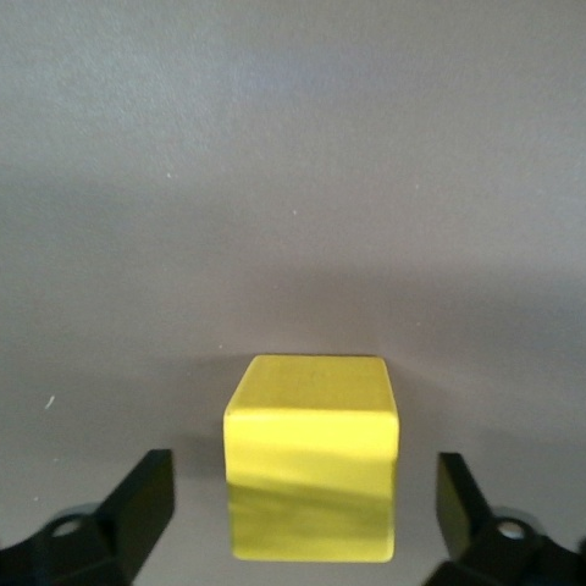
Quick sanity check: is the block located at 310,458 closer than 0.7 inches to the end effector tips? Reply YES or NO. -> NO
